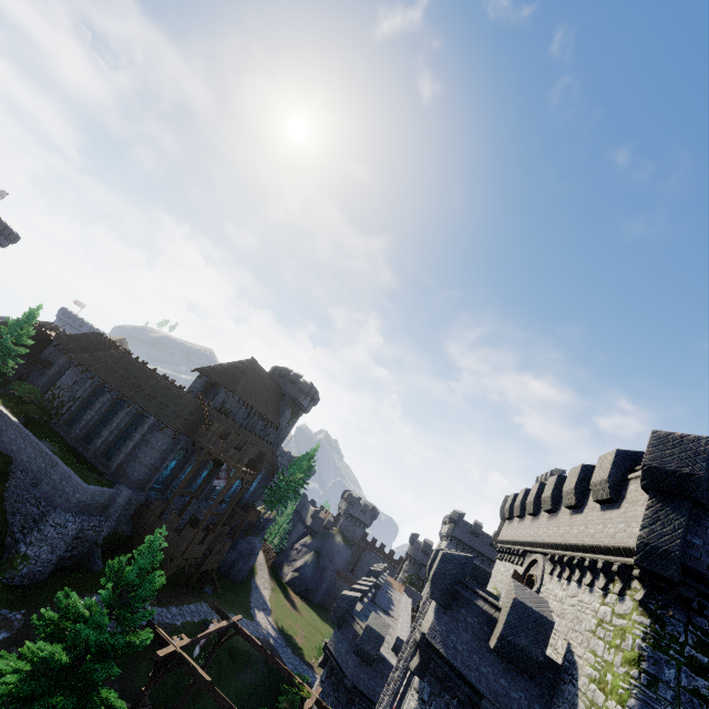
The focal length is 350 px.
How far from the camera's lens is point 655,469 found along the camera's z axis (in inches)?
397

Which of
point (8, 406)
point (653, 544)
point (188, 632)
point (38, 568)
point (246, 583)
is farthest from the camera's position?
point (246, 583)

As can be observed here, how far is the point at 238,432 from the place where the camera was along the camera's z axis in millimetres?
43719

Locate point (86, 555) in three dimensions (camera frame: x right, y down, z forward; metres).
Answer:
(-20.29, 15.25, 26.89)

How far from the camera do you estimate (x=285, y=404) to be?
57.4 meters

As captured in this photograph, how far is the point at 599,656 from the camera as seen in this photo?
998cm

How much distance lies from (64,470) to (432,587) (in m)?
27.7

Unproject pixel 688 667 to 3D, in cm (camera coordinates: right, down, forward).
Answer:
(791, 741, 839)

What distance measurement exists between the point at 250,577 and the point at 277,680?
20.4 meters

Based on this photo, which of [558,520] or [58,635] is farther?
[558,520]

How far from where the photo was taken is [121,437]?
3244 centimetres

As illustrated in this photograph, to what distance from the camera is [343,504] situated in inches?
2776

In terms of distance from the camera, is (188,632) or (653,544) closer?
(653,544)

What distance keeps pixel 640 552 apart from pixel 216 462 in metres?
33.6

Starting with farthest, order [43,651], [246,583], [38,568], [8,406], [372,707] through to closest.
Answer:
[246,583], [8,406], [38,568], [372,707], [43,651]

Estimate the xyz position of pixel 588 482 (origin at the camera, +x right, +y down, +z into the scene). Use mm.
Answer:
(9971, 5445, 15086)

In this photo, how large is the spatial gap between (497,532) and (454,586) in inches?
602

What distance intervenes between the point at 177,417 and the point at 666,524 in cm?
3374

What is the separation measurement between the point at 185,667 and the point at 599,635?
54.1 feet

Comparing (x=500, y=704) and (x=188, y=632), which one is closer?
(x=500, y=704)

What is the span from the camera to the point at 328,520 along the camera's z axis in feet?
217

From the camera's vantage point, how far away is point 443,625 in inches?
547

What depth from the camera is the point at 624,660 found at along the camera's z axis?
9016mm
